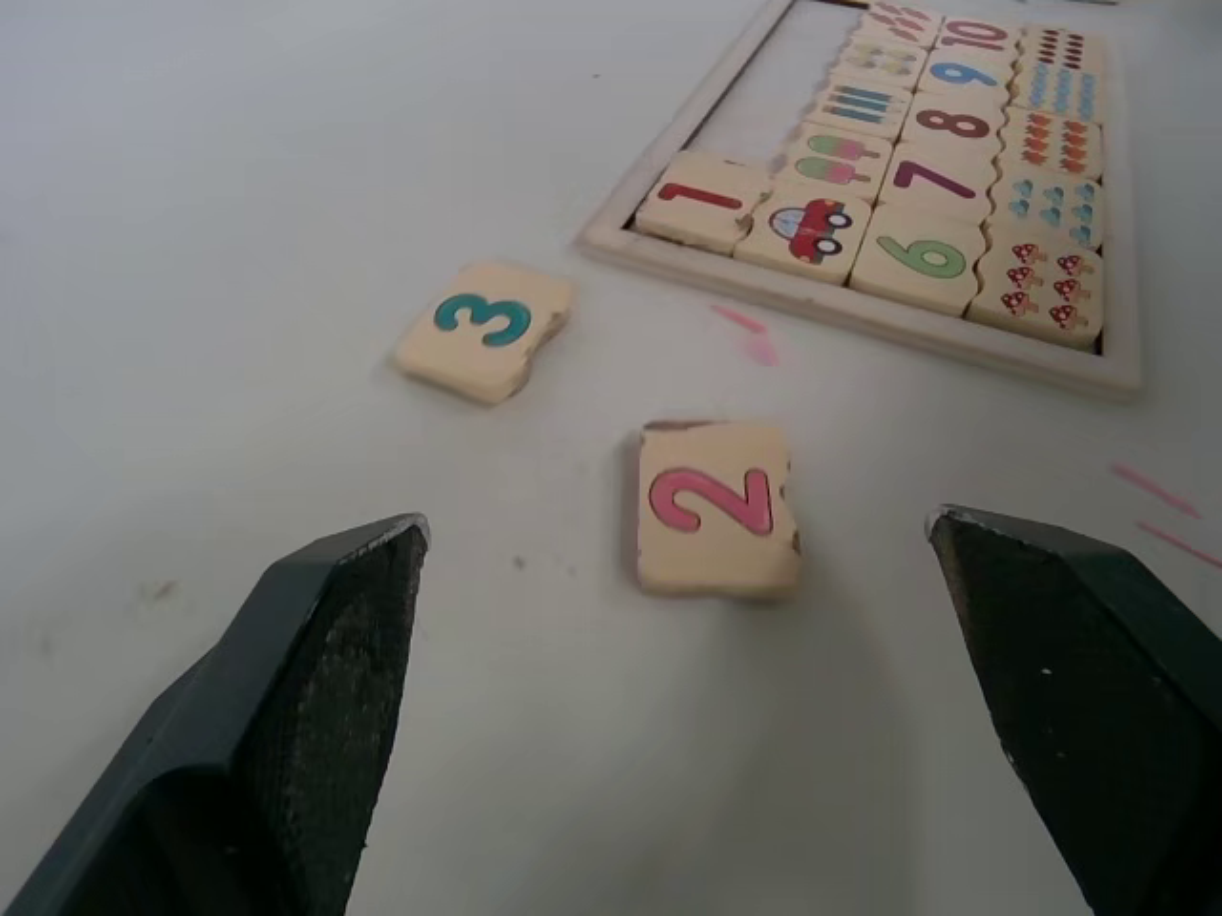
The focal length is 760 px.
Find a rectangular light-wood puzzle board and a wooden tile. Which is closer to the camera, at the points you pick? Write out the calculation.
Rectangular light-wood puzzle board: at (888, 170), depth ≈ 20.1 cm
Wooden tile: at (472, 344), depth ≈ 15.4 cm
Depths: 15.4 < 20.1
Answer: wooden tile
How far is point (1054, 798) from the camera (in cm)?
7.5
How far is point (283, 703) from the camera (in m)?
0.060
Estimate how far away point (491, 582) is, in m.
0.122
